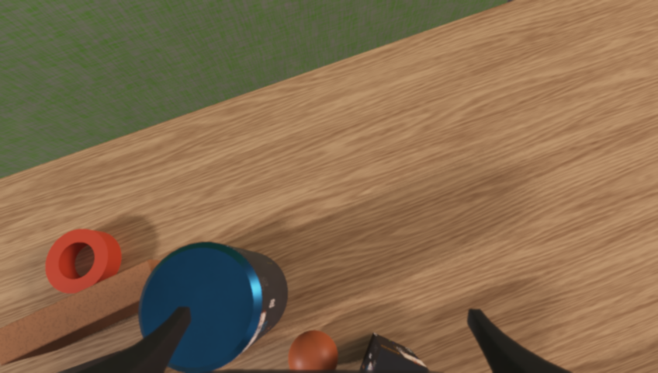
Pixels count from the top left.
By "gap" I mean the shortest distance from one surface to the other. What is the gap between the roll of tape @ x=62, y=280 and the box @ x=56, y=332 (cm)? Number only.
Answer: 0.8
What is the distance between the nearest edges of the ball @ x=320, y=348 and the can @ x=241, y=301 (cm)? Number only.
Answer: 2.0
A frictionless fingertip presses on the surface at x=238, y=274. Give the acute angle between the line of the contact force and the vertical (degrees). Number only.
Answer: 0
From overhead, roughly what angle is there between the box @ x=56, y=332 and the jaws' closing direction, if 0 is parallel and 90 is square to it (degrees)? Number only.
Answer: 26
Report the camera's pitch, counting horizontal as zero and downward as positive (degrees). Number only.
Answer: 76
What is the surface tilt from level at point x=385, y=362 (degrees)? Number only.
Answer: 0
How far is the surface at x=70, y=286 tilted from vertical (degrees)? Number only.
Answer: 90
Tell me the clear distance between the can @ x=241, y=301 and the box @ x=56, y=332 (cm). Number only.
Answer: 1.7
